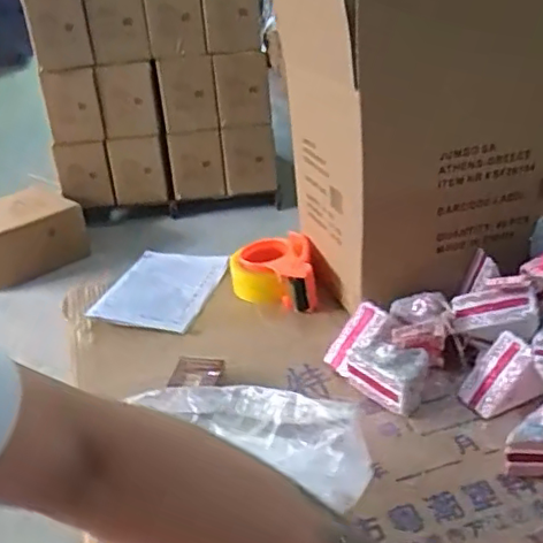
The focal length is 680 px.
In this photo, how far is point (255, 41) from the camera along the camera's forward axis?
272.1 centimetres

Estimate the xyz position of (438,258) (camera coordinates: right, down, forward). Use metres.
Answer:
(0.215, -0.017, 0.873)

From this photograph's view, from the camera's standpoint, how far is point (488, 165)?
80.8 cm

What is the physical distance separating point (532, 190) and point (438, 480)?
1.314 feet

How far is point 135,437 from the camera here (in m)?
0.373

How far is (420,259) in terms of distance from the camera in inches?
34.87

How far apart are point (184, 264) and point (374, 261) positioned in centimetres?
31.6

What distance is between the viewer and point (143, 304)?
953mm

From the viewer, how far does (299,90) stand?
863mm

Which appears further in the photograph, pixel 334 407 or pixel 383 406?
pixel 383 406

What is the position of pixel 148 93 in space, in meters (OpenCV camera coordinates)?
(-0.506, -0.735, 2.821)

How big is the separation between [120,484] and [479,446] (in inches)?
16.81

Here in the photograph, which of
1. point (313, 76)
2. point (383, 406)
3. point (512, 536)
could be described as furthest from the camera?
point (313, 76)

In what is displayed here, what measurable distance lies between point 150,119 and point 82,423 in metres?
2.615

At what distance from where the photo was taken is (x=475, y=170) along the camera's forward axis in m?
0.807

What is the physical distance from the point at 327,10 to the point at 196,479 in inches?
21.26

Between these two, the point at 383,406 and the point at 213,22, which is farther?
the point at 213,22

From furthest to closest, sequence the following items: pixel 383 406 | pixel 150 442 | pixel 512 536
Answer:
1. pixel 383 406
2. pixel 512 536
3. pixel 150 442

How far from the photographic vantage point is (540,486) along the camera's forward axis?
2.055ft

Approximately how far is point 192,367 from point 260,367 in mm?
86

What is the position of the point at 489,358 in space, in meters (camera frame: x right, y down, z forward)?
(0.234, 0.093, 0.727)

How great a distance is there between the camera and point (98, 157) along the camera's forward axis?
286.2 cm

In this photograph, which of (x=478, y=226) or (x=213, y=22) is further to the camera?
(x=213, y=22)
